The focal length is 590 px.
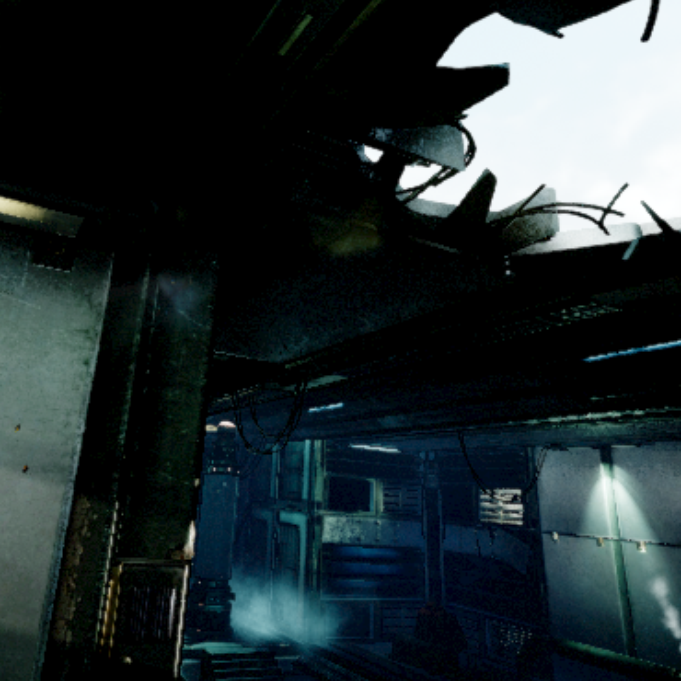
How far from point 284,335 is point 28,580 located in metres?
3.85

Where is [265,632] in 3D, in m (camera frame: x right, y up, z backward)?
(-1.93, -6.90, -15.15)

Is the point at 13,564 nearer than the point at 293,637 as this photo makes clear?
Yes

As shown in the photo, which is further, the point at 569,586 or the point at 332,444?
the point at 332,444

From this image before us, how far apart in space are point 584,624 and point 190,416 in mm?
12431

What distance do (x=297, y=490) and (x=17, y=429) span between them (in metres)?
14.0

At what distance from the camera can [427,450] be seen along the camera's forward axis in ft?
52.2

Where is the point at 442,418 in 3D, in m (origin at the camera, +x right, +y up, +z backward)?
(1.74, -1.31, -11.20)

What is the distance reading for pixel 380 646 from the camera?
1460 centimetres

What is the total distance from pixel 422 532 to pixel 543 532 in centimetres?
337

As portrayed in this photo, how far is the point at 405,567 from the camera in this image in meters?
15.9

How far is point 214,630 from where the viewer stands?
13.8 metres

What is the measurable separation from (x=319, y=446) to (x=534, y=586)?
5.30 m

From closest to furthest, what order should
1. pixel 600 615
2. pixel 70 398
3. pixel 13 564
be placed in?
pixel 13 564 < pixel 70 398 < pixel 600 615

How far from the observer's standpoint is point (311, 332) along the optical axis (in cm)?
554

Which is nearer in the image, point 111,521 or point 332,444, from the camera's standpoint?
point 111,521

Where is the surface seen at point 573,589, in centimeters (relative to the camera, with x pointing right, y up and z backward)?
(437, -469, -1292)

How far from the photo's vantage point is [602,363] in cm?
827

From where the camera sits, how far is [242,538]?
17333mm

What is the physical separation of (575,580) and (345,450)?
5.47 metres

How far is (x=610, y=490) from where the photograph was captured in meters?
12.5

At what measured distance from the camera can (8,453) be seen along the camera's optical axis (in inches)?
79.4

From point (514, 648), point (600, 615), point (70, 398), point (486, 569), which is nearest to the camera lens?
point (70, 398)
